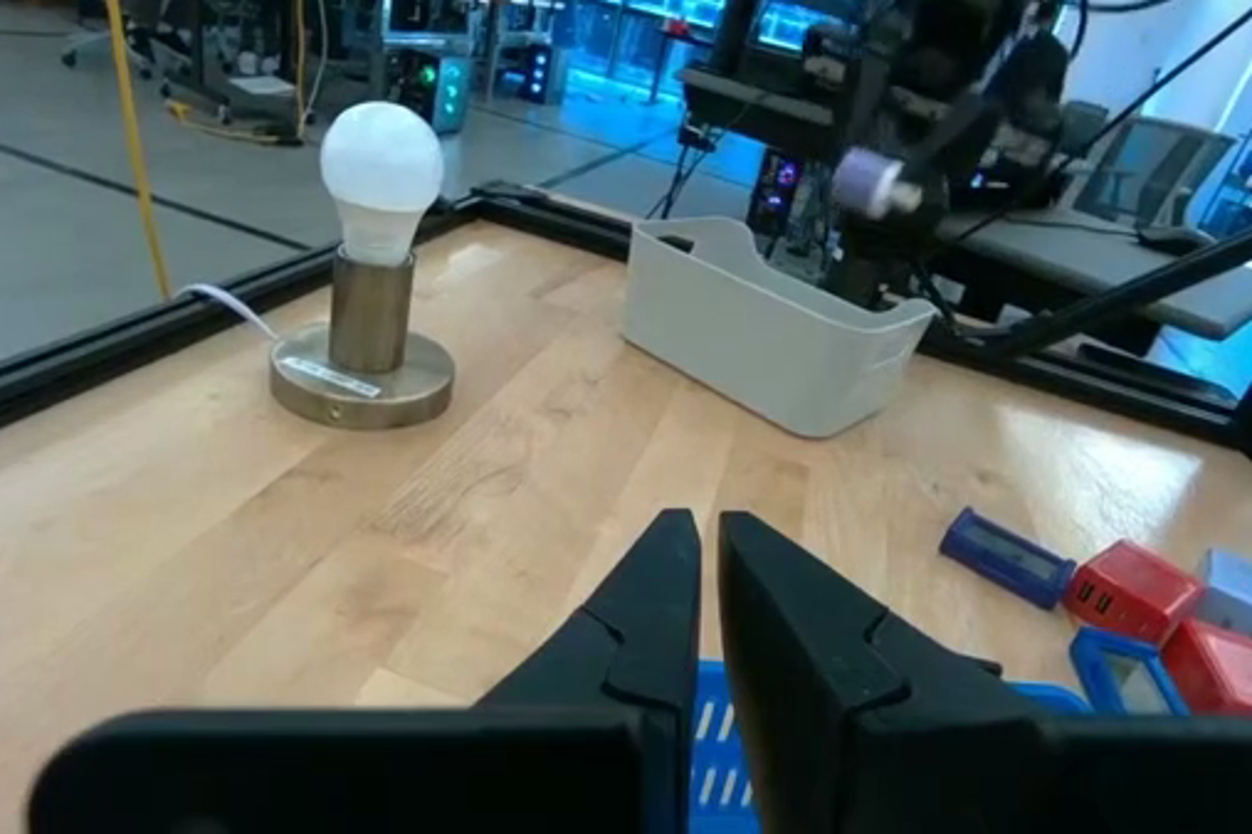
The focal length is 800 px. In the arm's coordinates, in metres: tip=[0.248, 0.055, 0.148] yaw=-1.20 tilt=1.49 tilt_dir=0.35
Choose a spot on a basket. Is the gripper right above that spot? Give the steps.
Basket: at (786, 349)
Going straight down, the gripper lands: below the picture
Error right in the picture ≈ 0.109 m
Error up in the picture ≈ 0.380 m
Picture right, in the arm's axes = (cos(yaw), sin(yaw)) = (cos(-1.20), sin(-1.20)) = (0.362, -0.932)
Picture up, in the arm's axes = (-sin(yaw), cos(yaw)) = (0.932, 0.362)
Move = error right * picture right + error up * picture up = 0.109 * (0.362, -0.932) + 0.380 * (0.932, 0.362) = (0.394, 0.036) m
New position = tip + move = (0.248, 0.055) + (0.394, 0.036) = (0.642, 0.091) m
Length of the move = sqrt(0.394^2 + 0.036^2) = 0.396 m
Lined up (within 0.02 m)? 0.396 >= 0.02, so no
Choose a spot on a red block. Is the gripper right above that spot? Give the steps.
Red block: at (1231, 672)
Going straight down, the gripper lands: below the picture
Error right in the picture ≈ 0.285 m
Error up in the picture ≈ 0.173 m
Picture right, in the arm's axes = (cos(yaw), sin(yaw)) = (cos(-1.20), sin(-1.20)) = (0.362, -0.932)
Picture up, in the arm's axes = (-sin(yaw), cos(yaw)) = (0.932, 0.362)
Move = error right * picture right + error up * picture up = 0.285 * (0.362, -0.932) + 0.173 * (0.932, 0.362) = (0.264, -0.203) m
New position = tip + move = (0.248, 0.055) + (0.264, -0.203) = (0.512, -0.148) m
Length of the move = sqrt(0.264^2 + (-0.203)^2) = 0.333 m
Lined up (within 0.02 m)? 0.333 >= 0.02, so no
